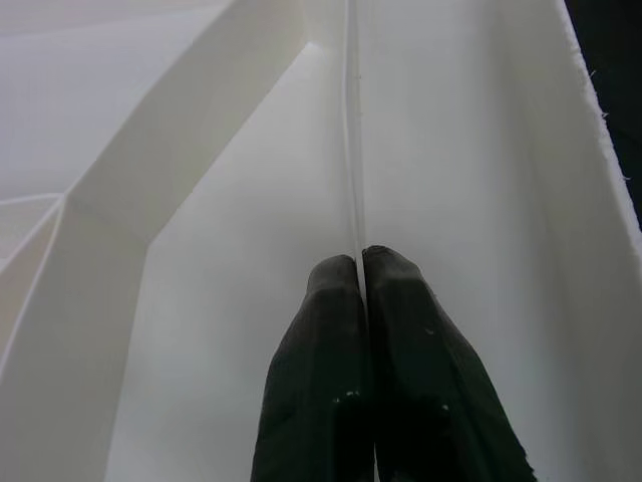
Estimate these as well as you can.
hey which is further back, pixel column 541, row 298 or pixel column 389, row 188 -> pixel column 389, row 188
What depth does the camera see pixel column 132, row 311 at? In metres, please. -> about 0.129 m
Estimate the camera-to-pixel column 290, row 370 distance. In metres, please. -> about 0.063 m
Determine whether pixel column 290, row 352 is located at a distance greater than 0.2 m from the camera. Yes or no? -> no
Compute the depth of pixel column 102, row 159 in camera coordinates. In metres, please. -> about 0.131 m
